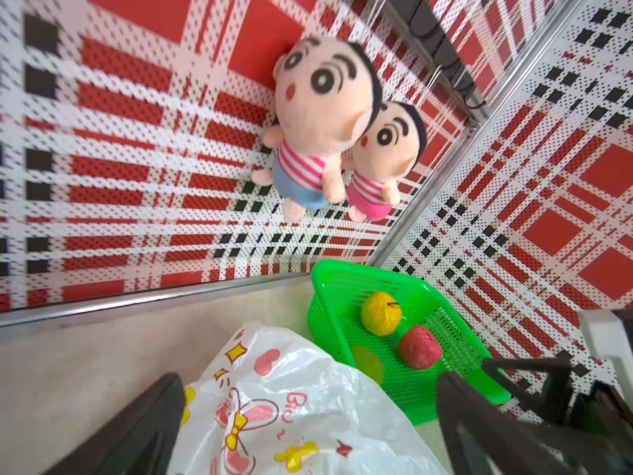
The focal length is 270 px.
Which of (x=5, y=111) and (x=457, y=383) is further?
(x=5, y=111)

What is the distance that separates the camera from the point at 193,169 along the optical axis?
33.0 cm

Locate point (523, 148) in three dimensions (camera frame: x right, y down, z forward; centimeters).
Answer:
(46.1, -18.7, 60.9)

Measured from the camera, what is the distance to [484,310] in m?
0.665

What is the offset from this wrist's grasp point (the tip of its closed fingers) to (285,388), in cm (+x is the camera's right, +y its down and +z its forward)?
(-2.9, 9.4, 17.5)

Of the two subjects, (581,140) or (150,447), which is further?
(581,140)

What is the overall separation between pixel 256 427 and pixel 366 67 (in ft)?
1.084

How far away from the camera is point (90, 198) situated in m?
0.282

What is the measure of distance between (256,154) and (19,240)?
27.4 cm

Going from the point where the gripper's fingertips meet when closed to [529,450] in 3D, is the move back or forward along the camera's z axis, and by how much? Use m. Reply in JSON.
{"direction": "back", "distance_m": 0.032}

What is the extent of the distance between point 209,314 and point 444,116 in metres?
0.585

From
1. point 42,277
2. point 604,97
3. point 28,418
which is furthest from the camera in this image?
point 604,97

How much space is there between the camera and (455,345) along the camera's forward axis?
0.587 meters

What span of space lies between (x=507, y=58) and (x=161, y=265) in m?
0.768

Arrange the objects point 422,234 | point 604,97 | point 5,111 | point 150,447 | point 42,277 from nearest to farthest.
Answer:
point 150,447 < point 5,111 < point 42,277 < point 604,97 < point 422,234

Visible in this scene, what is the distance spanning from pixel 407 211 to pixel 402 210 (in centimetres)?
1.3

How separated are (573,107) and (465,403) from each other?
73.5 centimetres

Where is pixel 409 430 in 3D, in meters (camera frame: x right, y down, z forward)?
(0.100, 0.196, 0.295)

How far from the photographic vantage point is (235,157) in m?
0.354

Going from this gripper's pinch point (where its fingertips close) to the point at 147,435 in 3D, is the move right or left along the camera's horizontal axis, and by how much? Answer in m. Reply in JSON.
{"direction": "left", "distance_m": 0.045}

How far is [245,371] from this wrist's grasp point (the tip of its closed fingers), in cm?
20.1

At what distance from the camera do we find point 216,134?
1.039ft

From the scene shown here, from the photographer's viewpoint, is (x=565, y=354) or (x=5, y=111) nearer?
(x=5, y=111)

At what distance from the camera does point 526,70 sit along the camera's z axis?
0.586 meters

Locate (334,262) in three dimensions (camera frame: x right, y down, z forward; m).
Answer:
(0.034, 0.045, 0.511)

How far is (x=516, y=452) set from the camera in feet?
0.208

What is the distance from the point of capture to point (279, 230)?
20.57 inches
